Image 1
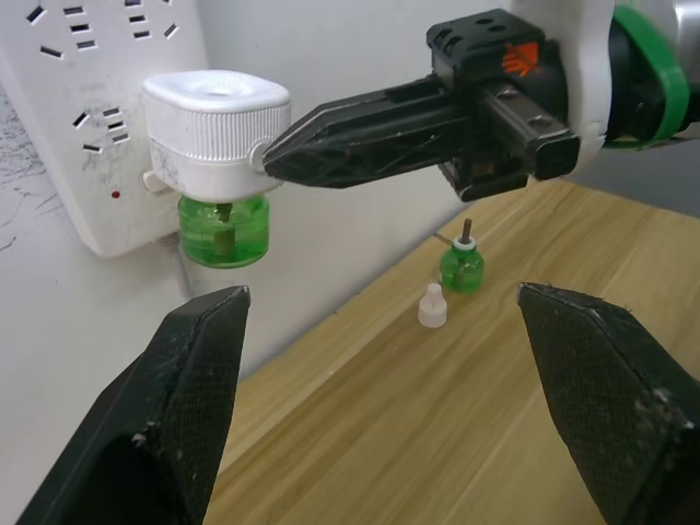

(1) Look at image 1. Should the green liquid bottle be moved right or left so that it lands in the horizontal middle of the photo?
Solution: right
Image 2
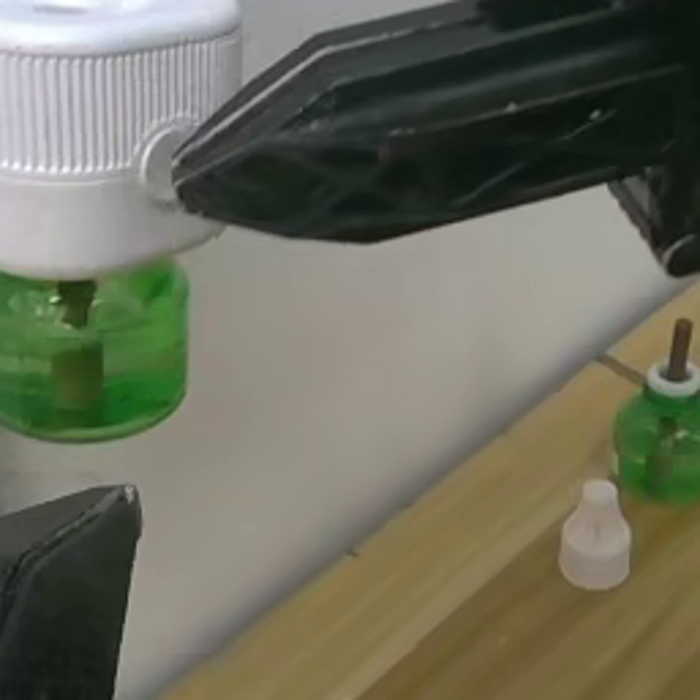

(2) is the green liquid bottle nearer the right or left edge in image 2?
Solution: left
